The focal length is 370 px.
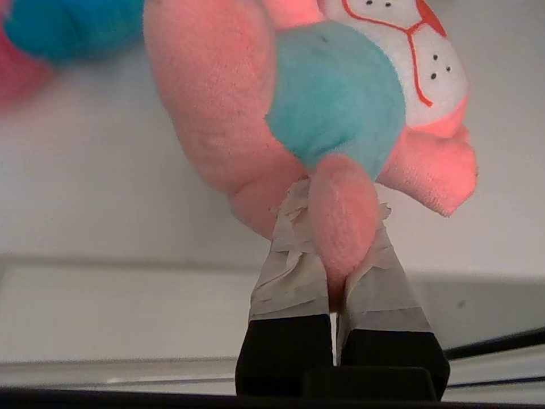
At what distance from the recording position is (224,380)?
2.033ft

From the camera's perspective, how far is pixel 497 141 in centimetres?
35.6

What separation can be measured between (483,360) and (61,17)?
0.695m

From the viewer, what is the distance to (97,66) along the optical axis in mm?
272

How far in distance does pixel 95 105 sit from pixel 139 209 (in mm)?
86

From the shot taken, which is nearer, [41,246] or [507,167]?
[41,246]

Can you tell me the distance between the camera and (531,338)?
1.707 ft

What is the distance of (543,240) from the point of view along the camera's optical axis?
0.302m

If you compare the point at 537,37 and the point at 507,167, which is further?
the point at 537,37

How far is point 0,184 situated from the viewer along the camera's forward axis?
21.6cm

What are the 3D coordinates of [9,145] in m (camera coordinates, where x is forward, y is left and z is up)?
(0.229, 0.159, 0.036)

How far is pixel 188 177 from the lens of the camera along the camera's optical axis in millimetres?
247

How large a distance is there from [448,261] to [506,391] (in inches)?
18.20

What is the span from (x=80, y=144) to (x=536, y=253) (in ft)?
1.162

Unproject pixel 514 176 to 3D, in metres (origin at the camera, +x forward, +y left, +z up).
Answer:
(0.336, -0.228, 0.027)

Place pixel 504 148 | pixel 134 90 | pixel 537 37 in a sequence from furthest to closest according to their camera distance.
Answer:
1. pixel 537 37
2. pixel 504 148
3. pixel 134 90

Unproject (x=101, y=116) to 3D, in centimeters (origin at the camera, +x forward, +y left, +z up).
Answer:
(25.5, 11.5, 6.0)

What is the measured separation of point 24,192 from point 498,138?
1.314ft

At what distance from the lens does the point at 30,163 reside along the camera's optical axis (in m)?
0.227

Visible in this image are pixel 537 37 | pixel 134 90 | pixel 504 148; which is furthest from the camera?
pixel 537 37

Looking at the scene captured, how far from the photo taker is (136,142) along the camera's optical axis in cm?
25.2

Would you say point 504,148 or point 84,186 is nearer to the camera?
point 84,186

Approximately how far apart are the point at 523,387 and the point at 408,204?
18.43 inches
